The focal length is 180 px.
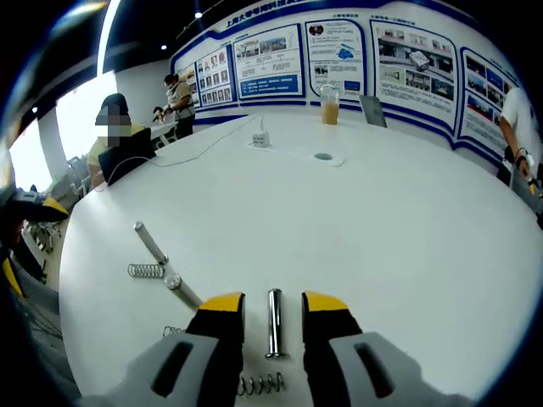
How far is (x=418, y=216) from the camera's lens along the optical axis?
0.648 ft

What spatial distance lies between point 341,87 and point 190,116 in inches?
78.32

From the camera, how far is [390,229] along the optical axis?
7.38 inches

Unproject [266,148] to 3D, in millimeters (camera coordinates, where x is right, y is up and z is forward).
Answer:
(-20, 155, 435)

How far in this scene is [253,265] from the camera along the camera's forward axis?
0.552 ft

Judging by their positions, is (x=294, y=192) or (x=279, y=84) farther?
(x=279, y=84)

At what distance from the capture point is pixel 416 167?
0.33 metres

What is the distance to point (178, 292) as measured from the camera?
9.4 cm

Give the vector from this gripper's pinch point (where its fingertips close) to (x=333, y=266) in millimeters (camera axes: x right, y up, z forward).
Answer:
(53, 7, 33)

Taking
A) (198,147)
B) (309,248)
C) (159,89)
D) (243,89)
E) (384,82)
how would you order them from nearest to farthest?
(309,248) < (198,147) < (384,82) < (243,89) < (159,89)

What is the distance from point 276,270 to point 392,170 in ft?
1.07

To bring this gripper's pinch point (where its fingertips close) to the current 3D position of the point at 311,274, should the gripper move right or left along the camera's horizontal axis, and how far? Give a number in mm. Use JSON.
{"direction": "right", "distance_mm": 30}

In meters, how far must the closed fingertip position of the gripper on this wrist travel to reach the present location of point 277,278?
0.03

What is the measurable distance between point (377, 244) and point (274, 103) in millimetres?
2553

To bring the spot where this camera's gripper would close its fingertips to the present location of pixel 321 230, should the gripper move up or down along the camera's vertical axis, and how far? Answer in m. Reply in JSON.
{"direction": "up", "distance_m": 0.038}

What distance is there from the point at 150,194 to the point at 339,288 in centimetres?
37.5

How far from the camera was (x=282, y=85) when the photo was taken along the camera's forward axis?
1.95m

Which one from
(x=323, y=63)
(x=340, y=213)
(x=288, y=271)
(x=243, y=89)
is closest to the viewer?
(x=288, y=271)

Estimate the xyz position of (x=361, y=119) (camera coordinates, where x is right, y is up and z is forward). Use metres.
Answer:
(0.981, 1.018, 1.647)

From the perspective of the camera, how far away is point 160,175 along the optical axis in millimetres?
380

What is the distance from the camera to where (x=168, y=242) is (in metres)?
0.20

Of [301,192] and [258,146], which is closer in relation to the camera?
[301,192]

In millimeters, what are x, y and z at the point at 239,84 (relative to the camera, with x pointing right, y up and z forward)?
(-552, 1989, 2287)

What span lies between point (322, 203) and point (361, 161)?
193 mm

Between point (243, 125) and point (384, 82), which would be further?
point (384, 82)

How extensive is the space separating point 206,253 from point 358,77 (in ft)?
6.92

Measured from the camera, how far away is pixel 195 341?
0.05 metres
